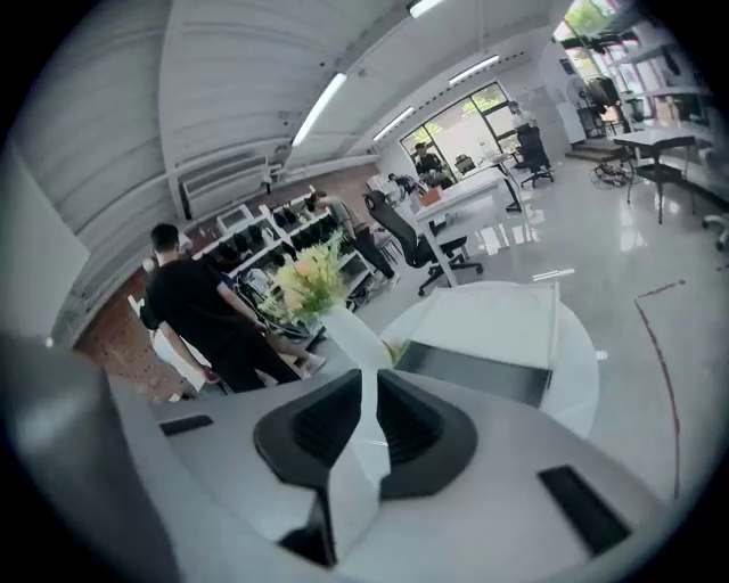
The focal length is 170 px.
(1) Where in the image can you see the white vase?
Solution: (347,334)
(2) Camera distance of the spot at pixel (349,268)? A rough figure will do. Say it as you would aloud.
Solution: Eleven feet.
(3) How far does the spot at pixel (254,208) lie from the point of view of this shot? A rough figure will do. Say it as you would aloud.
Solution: Eight feet.
